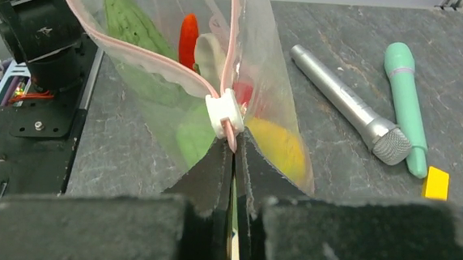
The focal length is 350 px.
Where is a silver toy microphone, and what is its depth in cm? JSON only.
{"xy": [387, 141], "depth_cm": 43.4}
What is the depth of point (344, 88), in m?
0.497
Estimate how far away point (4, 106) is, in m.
0.457
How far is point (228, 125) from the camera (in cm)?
12.3
